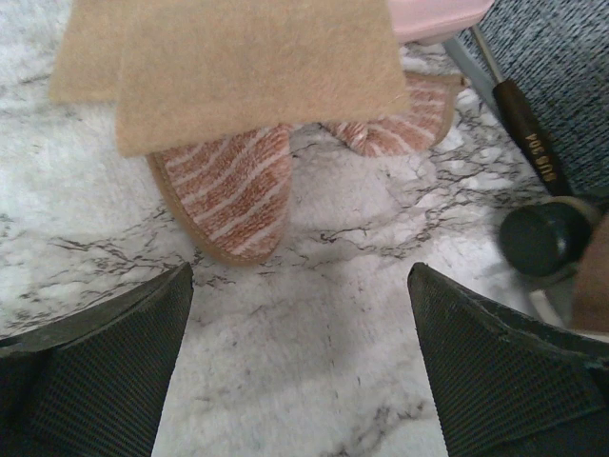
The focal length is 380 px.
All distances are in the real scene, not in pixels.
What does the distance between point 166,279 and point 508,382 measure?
10.1 centimetres

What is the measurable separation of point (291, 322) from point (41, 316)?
0.406 ft

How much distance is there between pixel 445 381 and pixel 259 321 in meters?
0.11

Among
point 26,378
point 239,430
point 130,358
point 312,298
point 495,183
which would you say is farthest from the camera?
point 495,183

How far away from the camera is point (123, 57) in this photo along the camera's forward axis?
8.19 inches

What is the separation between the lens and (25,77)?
0.23 m

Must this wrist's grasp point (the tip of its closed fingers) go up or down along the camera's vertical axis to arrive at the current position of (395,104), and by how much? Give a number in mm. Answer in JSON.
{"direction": "up", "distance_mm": 78}

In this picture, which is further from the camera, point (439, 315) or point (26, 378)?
point (439, 315)

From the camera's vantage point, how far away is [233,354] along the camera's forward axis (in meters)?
0.19

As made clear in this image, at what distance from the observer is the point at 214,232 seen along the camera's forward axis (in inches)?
7.77

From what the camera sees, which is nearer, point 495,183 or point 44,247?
point 44,247

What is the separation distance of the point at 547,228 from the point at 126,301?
0.21 meters

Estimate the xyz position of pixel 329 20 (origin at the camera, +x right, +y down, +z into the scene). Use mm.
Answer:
(12, -111, 196)

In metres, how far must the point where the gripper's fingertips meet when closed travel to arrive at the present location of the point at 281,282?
0.06

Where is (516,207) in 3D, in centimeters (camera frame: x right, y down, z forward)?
(14.0, -1.6, 24.7)

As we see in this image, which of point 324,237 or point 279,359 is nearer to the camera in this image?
point 279,359

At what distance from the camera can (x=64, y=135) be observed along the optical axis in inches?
8.60

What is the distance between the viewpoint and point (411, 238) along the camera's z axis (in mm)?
227

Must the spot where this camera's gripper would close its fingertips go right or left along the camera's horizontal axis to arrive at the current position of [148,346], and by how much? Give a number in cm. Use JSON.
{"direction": "left", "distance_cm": 4.0}

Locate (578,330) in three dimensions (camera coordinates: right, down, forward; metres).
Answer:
(0.129, 0.047, 0.175)

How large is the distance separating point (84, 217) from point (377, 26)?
18.6 centimetres

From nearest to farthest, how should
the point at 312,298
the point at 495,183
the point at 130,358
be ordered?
1. the point at 130,358
2. the point at 312,298
3. the point at 495,183

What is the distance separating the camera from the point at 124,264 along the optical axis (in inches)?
7.74

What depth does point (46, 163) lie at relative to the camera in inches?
8.29

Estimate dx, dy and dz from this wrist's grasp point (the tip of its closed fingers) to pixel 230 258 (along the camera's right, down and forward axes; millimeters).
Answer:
(-34, -3, 48)

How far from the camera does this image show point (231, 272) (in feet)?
0.67

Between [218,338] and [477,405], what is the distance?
0.437 ft
